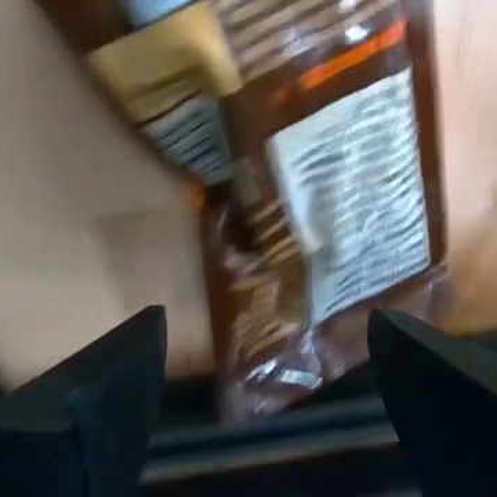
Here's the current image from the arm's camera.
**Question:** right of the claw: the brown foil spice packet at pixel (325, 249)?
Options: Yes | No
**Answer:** Yes

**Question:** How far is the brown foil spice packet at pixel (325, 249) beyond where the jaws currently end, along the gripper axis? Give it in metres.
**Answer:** 0.007 m

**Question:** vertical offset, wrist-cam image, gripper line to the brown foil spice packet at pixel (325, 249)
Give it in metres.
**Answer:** up: 0.017 m

